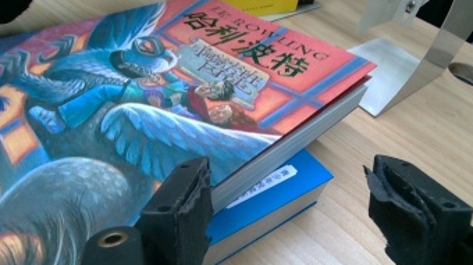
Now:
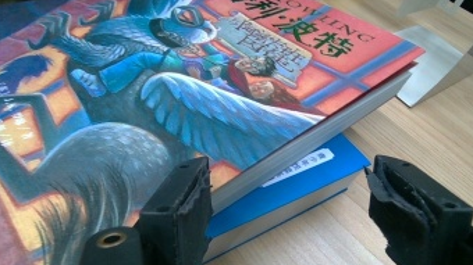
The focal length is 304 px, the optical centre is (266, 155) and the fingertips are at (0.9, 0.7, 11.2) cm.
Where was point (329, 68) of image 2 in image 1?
[285, 88]
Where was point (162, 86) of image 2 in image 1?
[123, 117]
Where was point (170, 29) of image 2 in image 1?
[131, 60]
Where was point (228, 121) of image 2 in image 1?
[188, 147]
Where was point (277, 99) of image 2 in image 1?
[235, 122]
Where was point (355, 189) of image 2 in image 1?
[325, 201]
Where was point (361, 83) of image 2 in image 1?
[315, 101]
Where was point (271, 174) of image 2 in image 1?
[235, 195]
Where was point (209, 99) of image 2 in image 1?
[169, 126]
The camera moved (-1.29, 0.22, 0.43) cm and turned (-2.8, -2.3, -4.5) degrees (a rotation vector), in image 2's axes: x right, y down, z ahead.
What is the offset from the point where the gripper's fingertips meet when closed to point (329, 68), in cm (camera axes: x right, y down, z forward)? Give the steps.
Same point in image 1: (285, 88)
Lens distortion: small
Without the rotation = (285, 88) rotated by (2.8, 2.3, 4.5) degrees = (303, 74)
Disparity in x = 303 - 329 = -26 px
Pixels from centre = 303 - 266 = 37 px
Depth = (focal length × move right - pixels from centre × move ahead) / disparity = (304 × (-1.29) - 37 × 0.43) / (-26) = (-392.16 - 15.91) / (-26) = -408.07 / (-26) = 15.7 cm
Right of the camera = (x - centre x) × depth / focal length = (329 - 266) × 15.7 / 304 = 3.3 cm
Down from the camera = (y - centre y) × depth / focal length = (68 - 155) × 15.7 / 304 = -4.5 cm
Offset = (right, down, depth) - fingertips = (3.3, -4.5, 15.7) - (0.9, 0.7, 11.2) = (2.4, -5.2, 4.5) cm
If I closed now, would that point be between the fingertips? no
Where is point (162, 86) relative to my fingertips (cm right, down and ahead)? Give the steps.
Same point in image 1: (123, 117)
Lens distortion: small
Without the rotation = (123, 117) rotated by (2.8, 2.3, 4.5) degrees = (140, 92)
Disparity in x = 140 - 162 = -22 px
Pixels from centre = 140 - 266 = -126 px
Depth = (focal length × move right - pixels from centre × move ahead) / disparity = (304 × (-1.29) - (-126) × 0.43) / (-22) = (-392.16 - (-54.18)) / (-22) = -337.98 / (-22) = 15.4 cm
Right of the camera = (x - centre x) × depth / focal length = (162 - 266) × 15.4 / 304 = -5.3 cm
Down from the camera = (y - centre y) × depth / focal length = (86 - 155) × 15.4 / 304 = -3.5 cm
Offset = (right, down, depth) - fingertips = (-5.3, -3.5, 15.4) - (0.9, 0.7, 11.2) = (-6.2, -4.2, 4.2) cm
If I closed now, would that point be between the fingertips? no
